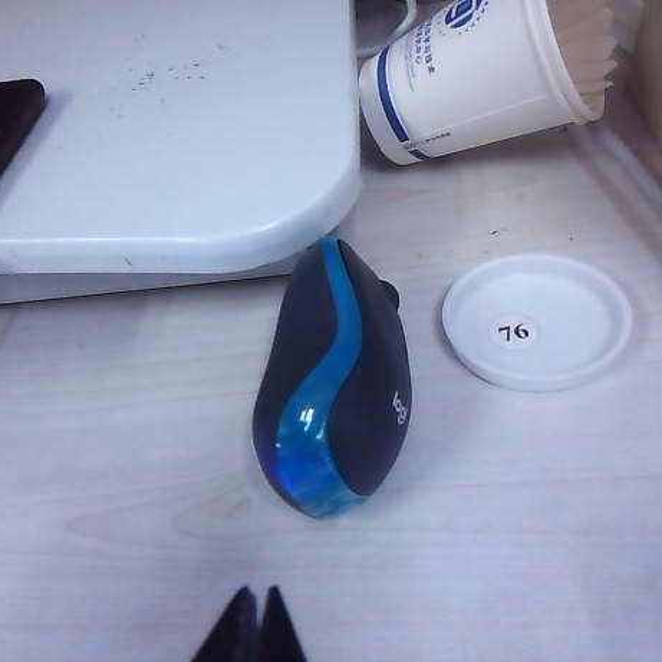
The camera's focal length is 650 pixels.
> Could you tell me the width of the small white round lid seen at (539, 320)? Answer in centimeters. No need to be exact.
7cm.
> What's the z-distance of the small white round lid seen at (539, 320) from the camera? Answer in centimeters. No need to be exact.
25cm.
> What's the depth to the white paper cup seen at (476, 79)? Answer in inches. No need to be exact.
11in.
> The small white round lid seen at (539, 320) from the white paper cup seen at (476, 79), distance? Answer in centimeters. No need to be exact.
10cm.
